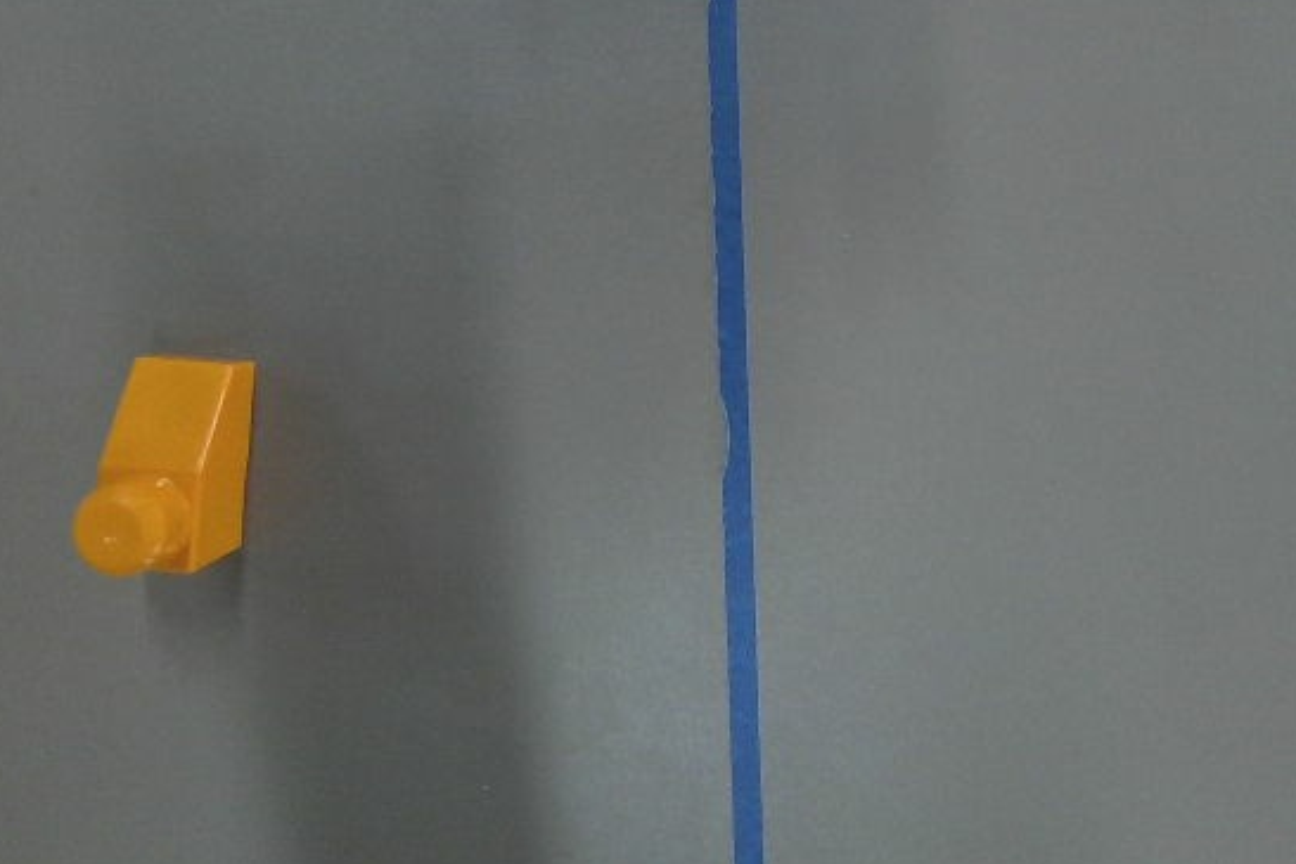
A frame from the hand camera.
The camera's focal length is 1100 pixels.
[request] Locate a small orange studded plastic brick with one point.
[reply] (167, 467)
